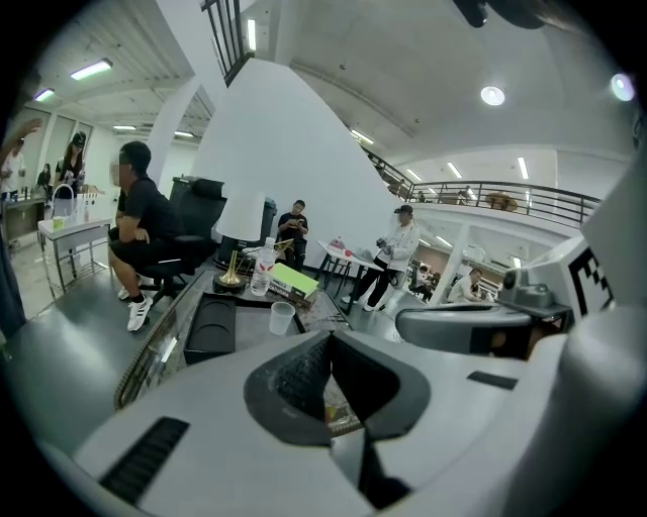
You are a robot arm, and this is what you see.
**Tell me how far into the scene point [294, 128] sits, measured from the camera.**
216 cm.

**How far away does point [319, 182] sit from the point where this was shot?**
261 cm.

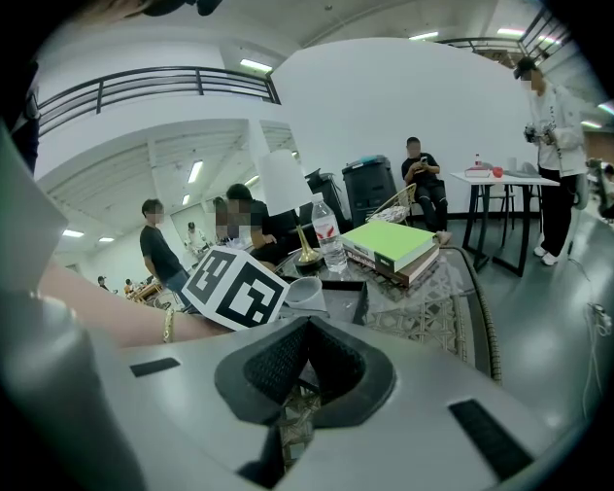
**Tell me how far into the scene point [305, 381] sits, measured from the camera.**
15 cm.

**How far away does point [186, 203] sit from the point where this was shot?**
421 cm.

